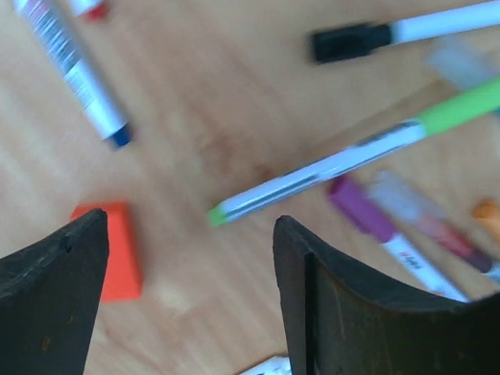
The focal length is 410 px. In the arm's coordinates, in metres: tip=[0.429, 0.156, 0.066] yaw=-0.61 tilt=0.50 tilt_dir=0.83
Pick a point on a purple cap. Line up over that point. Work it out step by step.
Purple cap: at (358, 209)
Spot straight below the gripper: (187, 169)
Gap right in the image ≈ 0.079 m
Gap up in the image ≈ -0.018 m
Image right, in the arm's axes = (cos(yaw), sin(yaw)) = (cos(-0.61), sin(-0.61)) = (0.820, -0.573)
Image up, in the arm's axes = (-sin(yaw), cos(yaw)) = (0.573, 0.820)
Move = gap right × image right + gap up × image up = 0.079 × (0.820, -0.573) + (-0.018) × (0.573, 0.820) = (0.054, -0.060) m
Target = tip + move = (0.429, 0.156) + (0.054, -0.060) = (0.483, 0.096) m
Length of the move = √(0.054² + (-0.060)²) = 0.081 m
Lined up before moving (within 0.02 m)? 0.081 ≥ 0.02, so no
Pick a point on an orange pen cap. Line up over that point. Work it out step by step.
Orange pen cap: at (496, 222)
Spot straight below the gripper: (187, 169)
Gap right in the image ≈ 0.151 m
Gap up in the image ≈ -0.027 m
Image right, in the arm's axes = (cos(yaw), sin(yaw)) = (cos(-0.61), sin(-0.61)) = (0.820, -0.573)
Image up, in the arm's axes = (-sin(yaw), cos(yaw)) = (0.573, 0.820)
Move = gap right × image right + gap up × image up = 0.151 × (0.820, -0.573) + (-0.027) × (0.573, 0.820) = (0.108, -0.109) m
Target = tip + move = (0.429, 0.156) + (0.108, -0.109) = (0.537, 0.047) m
Length of the move = √(0.108² + (-0.109)²) = 0.153 m
Lined up before moving (within 0.02 m)? 0.153 ≥ 0.02, so no
